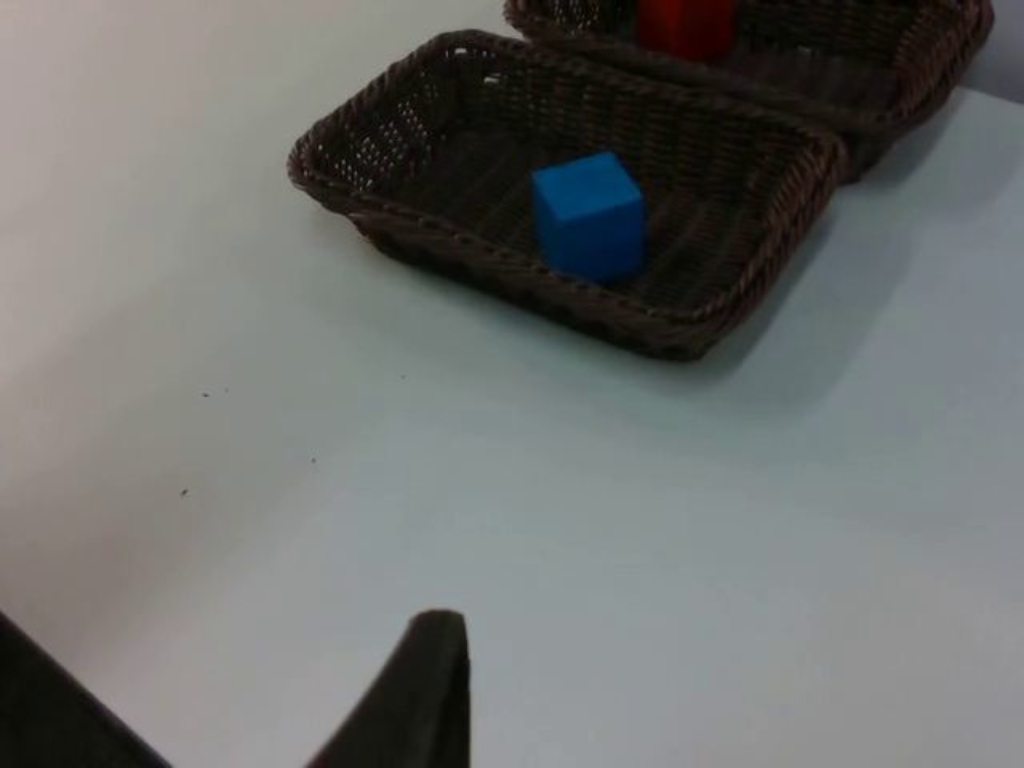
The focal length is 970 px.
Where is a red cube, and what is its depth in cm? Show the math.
Position in the image: (695, 31)
Edge pixels: (637, 30), (733, 30)
Size in pixels = 733 - 637 = 96 px
Actual size ≈ 6.8 cm
Distance from the camera = focal length × actual size / size in pixels = 970 × 6.8 / 96 = 68.7 cm
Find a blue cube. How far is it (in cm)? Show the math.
Position in the image: (588, 204)
Edge pixels: (538, 232), (644, 207)
Size in pixels = √((644 - 538)² + (232 - 207)²) = 109 px
Actual size ≈ 6.3 cm
Distance from the camera = focal length × actual size / size in pixels = 970 × 6.3 / 109 = 56.1 cm
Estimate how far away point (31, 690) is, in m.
0.418
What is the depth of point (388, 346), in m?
0.558
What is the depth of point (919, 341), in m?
0.540
